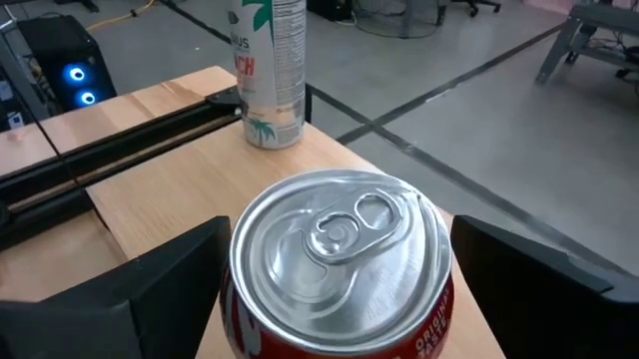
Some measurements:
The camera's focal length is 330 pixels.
<question>Which of right or left would make the claim 'the white-green can seen at [267, 21] isn't on the gripper's ___' a lie, judging by the camera view?</question>
<answer>Left.</answer>
<question>Making a collage where they overlap and the real depth order is kept, which of the white-green can seen at [267, 21] or the red Coke can seen at [307, 304] goes in front?</question>
<answer>The red Coke can.</answer>
